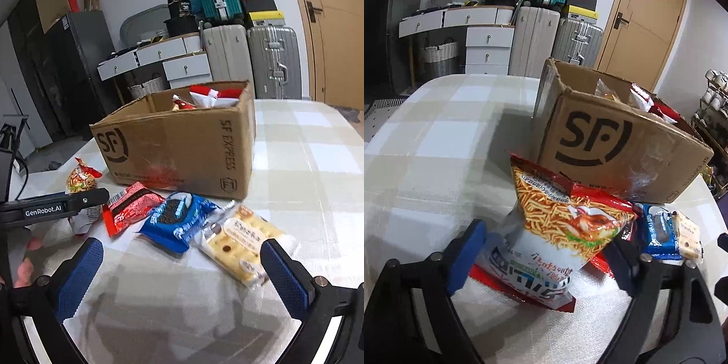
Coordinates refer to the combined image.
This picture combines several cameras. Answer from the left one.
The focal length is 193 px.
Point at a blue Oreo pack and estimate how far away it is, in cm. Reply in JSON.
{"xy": [178, 218], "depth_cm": 19.5}
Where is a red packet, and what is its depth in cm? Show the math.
Position in the image: (131, 208)
Opposite edges: (104, 222), (153, 191)
Size in pixels = √((153 − 104)² + (222 − 191)²) = 58 px
Physical size ≈ 7.0 cm
Distance = focal length × physical size / size in pixels = 193 × 7.0 / 58 = 23.3 cm
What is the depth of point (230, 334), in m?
0.116
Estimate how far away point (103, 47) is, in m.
1.489
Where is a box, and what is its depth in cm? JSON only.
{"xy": [181, 152], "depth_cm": 19.2}
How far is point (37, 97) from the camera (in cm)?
186.0
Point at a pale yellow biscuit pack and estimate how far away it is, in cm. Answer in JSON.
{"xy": [244, 242], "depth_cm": 16.6}
